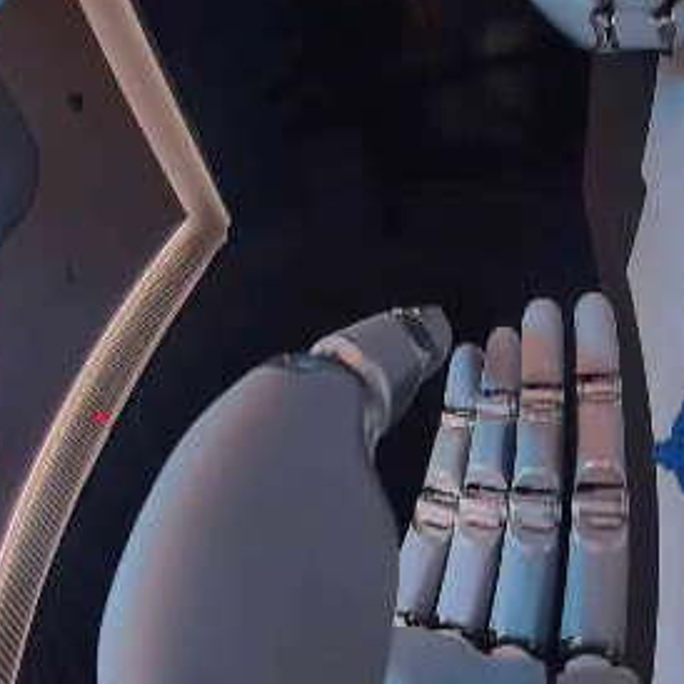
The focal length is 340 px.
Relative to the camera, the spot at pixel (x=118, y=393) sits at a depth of 140.1 centimeters.
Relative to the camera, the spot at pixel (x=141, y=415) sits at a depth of 136.3 centimeters.
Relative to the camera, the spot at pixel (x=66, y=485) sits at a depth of 121.0 centimeters.
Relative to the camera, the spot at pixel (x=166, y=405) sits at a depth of 131.3 centimeters.
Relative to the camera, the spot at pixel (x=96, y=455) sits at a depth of 134.9 centimeters.
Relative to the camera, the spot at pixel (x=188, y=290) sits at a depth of 164.3 centimeters.
